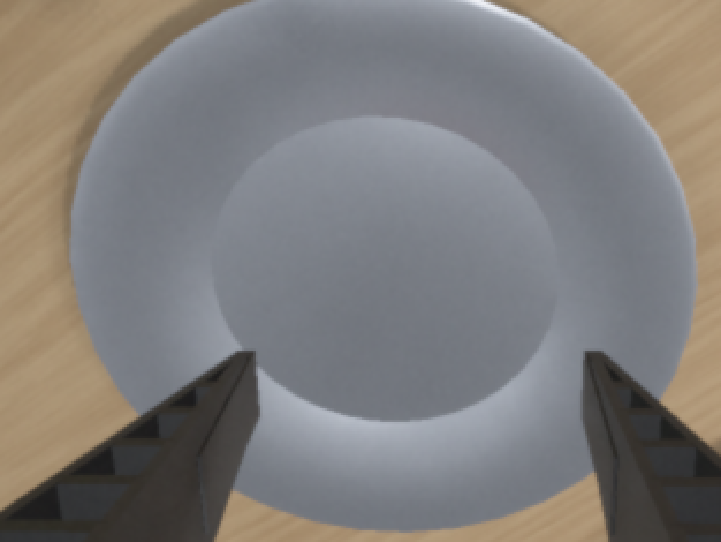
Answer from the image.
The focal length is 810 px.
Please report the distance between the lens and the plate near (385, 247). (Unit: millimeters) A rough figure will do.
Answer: 354 millimeters.
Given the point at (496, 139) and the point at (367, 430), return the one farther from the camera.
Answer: The point at (367, 430).
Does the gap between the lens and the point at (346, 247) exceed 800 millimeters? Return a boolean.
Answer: False
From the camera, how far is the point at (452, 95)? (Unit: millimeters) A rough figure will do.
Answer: 310 millimeters.
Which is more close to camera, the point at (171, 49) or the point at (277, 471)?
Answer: The point at (171, 49).
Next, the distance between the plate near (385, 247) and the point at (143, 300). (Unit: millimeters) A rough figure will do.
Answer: 110 millimeters.
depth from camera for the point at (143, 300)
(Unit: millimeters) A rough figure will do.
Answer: 376 millimeters.
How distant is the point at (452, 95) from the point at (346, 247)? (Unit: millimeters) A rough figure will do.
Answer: 85 millimeters.
